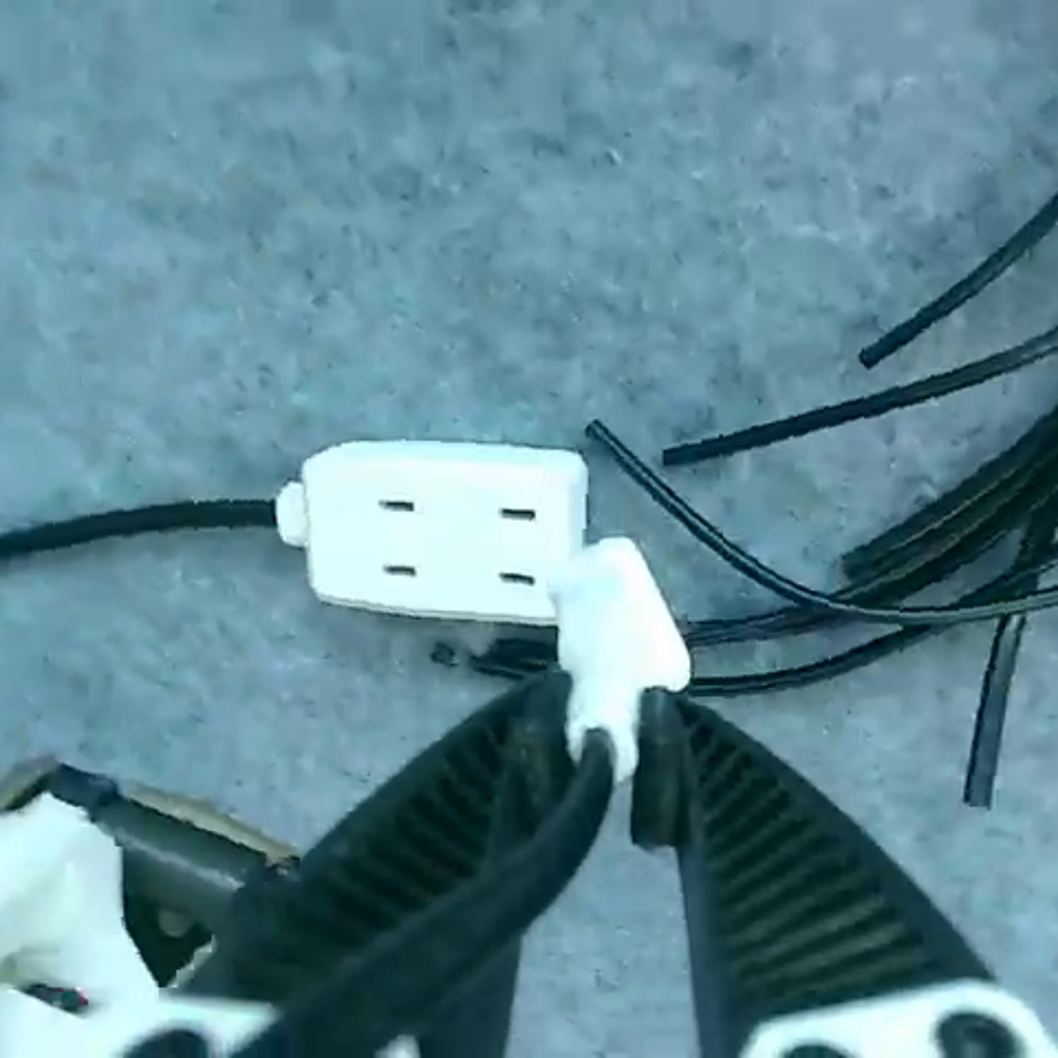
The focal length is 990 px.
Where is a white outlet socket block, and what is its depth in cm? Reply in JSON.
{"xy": [444, 527], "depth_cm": 17.7}
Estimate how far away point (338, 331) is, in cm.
18.7
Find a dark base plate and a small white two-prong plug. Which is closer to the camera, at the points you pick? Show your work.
Dark base plate: at (186, 856), depth: about 20.5 cm
Small white two-prong plug: at (613, 635), depth: about 13.8 cm
Compare the depths: 13.8 < 20.5
Closer to the camera: small white two-prong plug
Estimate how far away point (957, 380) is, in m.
0.164
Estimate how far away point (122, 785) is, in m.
0.217
